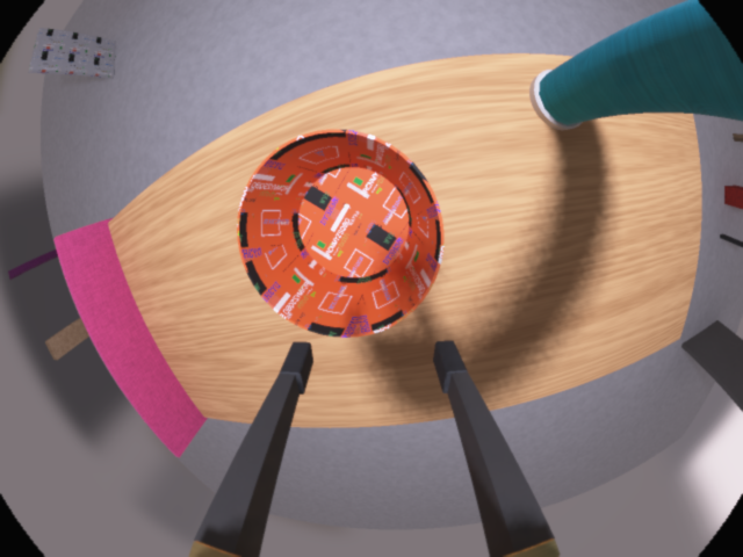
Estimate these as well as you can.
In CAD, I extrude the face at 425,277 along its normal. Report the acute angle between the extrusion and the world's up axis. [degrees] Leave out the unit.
74
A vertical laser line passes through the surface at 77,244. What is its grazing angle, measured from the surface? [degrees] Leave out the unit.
0
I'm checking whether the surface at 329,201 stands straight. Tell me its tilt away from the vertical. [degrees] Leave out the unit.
90
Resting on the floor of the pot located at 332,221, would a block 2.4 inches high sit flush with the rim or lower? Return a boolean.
True
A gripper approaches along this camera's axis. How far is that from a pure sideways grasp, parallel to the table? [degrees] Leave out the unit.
68
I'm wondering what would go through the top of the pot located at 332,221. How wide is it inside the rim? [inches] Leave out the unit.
8.5
